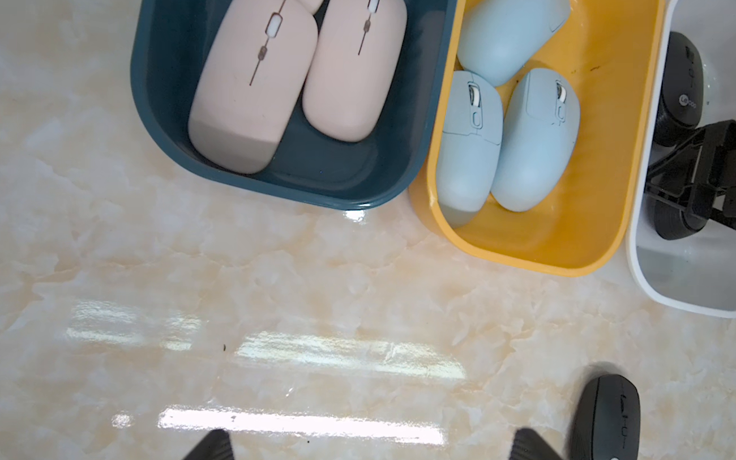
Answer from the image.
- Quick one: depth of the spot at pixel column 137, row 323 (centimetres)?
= 25.4
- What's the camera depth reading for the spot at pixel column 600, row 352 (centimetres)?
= 35.2
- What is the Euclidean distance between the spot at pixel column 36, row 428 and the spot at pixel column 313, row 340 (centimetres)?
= 17.7
